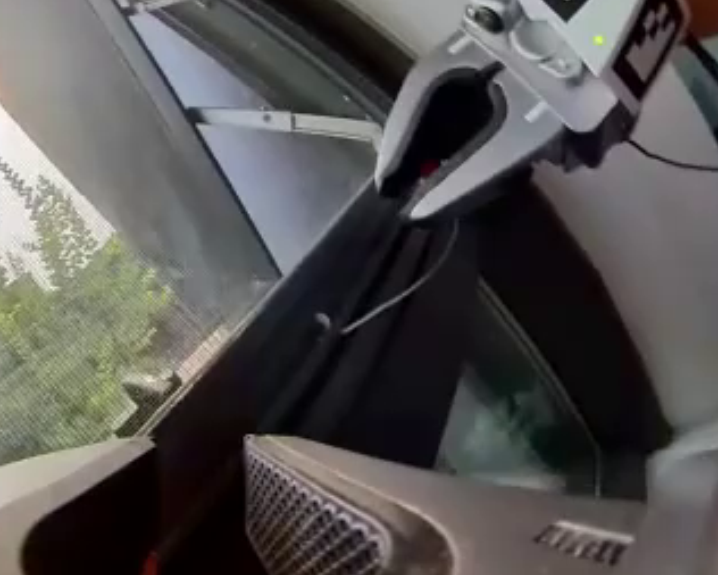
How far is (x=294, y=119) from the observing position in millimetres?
454

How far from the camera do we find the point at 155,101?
0.458 meters

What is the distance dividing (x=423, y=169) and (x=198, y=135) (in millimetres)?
433

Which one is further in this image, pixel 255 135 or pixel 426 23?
pixel 255 135

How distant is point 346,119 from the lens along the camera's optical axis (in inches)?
17.15

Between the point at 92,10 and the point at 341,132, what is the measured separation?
0.501 meters

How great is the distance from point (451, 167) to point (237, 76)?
1.385ft

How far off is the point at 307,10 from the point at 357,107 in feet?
0.478

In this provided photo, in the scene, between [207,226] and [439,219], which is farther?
[207,226]

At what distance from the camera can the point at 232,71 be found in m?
0.446

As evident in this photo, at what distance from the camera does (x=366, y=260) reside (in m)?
0.167

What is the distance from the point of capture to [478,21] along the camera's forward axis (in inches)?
6.83

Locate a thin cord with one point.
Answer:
[394,296]

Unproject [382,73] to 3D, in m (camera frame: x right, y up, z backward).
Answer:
(0.045, 0.258, -0.398)

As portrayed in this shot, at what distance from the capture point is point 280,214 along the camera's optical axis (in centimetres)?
60.9

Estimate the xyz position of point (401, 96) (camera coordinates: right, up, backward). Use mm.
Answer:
(34, 124, -220)

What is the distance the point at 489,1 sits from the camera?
15.7 centimetres
